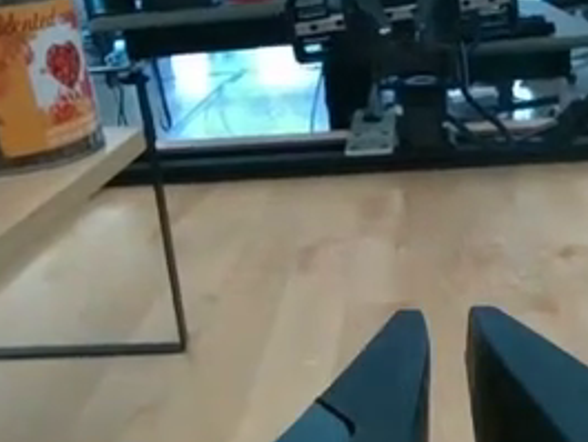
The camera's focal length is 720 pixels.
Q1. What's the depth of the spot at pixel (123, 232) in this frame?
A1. Approx. 26.3 inches.

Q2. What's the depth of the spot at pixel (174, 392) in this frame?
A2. Approx. 16.7 inches.

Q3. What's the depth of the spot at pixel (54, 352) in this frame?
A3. Approx. 18.8 inches.

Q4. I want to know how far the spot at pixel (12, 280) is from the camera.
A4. Approx. 23.4 inches.

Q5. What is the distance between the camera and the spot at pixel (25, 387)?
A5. Approx. 17.6 inches.

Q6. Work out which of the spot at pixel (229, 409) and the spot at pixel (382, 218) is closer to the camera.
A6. The spot at pixel (229, 409).

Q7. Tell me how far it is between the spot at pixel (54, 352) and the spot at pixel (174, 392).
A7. Approx. 4.0 inches.

